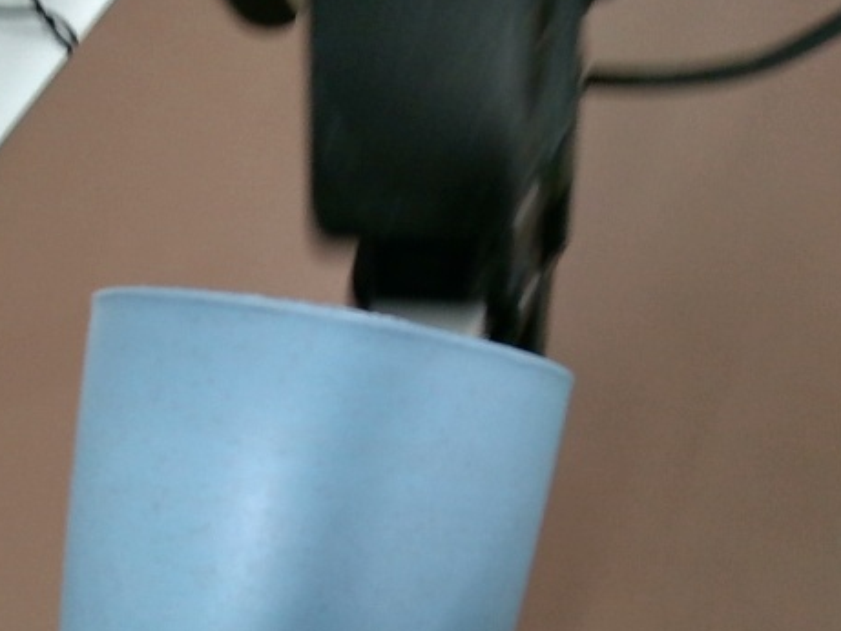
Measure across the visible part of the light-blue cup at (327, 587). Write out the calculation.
Physical size: about 6.7 cm
Edges: (66, 561), (518, 607)
Size in pixels = sqrt((518 - 66)^2 + (607 - 561)^2) = 454 px
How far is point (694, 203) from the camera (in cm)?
61.5
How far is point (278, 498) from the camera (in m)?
0.085
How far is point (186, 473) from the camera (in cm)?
8.6
